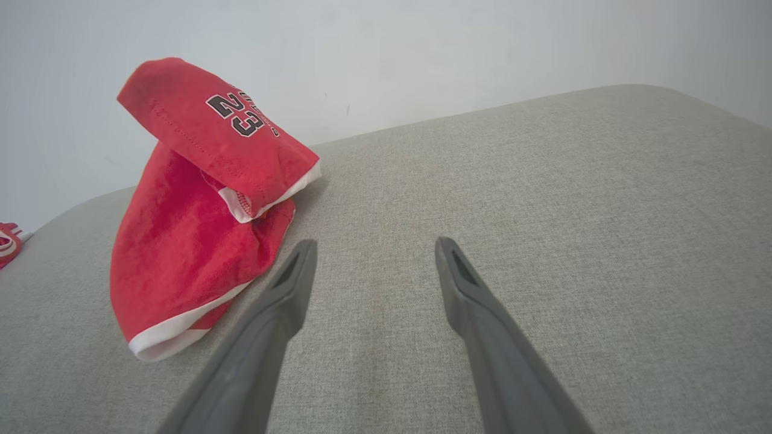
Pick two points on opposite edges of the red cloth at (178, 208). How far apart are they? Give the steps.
Physical size ≈ 19.3 cm
Opposite edges: (118, 323), (241, 92)
Size in pixels = √((241 - 118)² + (323 - 92)²) = 262 px
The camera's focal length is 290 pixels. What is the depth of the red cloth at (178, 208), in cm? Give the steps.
Depth = focal length × physical size / size in pixels = 290 × 19.3 / 262 = 21.4 cm
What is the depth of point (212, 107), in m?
0.212
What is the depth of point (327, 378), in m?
0.167
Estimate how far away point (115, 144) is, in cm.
64.8
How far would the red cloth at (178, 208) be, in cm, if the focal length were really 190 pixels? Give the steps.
Depth = focal length × physical size / size in pixels = 190 × 19.3 / 262 = 14.0 cm
